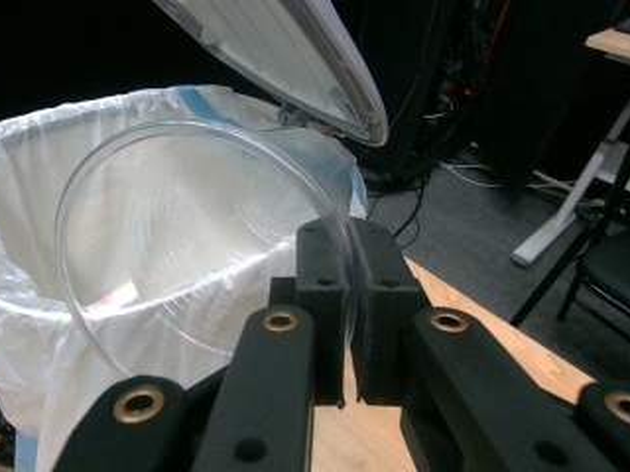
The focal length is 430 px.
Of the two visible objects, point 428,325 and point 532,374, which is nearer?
point 428,325

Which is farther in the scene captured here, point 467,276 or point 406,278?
point 467,276

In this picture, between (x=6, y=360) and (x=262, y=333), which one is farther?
(x=6, y=360)

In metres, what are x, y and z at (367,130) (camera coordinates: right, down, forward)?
(0.026, -0.052, 0.214)

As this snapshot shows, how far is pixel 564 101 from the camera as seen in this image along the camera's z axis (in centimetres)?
144.7

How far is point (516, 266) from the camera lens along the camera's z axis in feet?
5.153

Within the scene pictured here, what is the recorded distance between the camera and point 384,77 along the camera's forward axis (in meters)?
1.587

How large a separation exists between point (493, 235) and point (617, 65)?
740mm

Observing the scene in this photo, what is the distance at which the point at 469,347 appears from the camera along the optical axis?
6.4 cm

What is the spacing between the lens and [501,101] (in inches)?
72.26

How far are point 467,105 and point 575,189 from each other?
2.015 ft

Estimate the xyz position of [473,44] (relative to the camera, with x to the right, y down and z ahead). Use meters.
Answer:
(0.684, -0.830, 1.869)

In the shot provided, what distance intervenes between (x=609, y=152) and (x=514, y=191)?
13.17 inches

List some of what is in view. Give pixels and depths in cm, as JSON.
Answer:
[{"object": "white flip lid", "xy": [274, 50], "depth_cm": 23.6}]

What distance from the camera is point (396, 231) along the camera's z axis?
165.1 centimetres

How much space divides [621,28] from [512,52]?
1.791 feet

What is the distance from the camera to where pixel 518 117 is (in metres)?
1.706

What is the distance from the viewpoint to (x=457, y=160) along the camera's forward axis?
6.909ft
